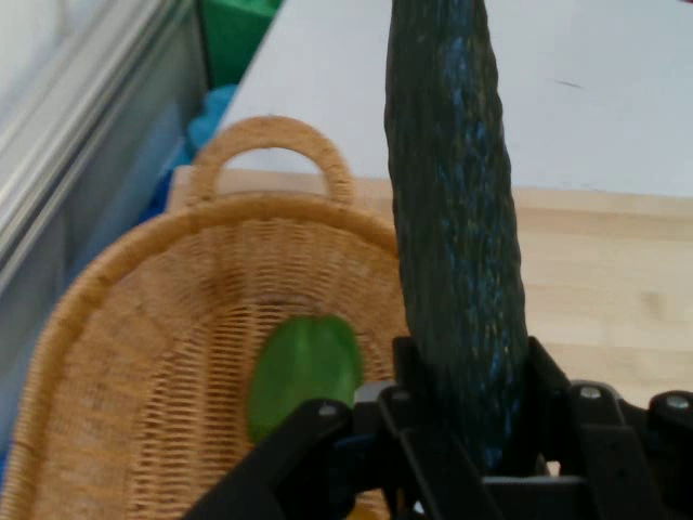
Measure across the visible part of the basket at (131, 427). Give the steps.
Physical size ≈ 24.3 cm
Edge pixels: (10, 448), (368, 214)
Apparent size = √((368 - 10)² + (448 - 214)²) = 428 px
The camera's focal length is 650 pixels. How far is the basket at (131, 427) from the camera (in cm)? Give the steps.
Distance from the camera = focal length · physical size / apparent size = 650 · 24.3 / 428 = 36.9 cm
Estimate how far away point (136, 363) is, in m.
0.422
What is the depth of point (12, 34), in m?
0.548
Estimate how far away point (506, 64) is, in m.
0.612
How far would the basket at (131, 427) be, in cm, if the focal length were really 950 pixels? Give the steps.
Distance from the camera = focal length · physical size / apparent size = 950 · 24.3 / 428 = 53.9 cm
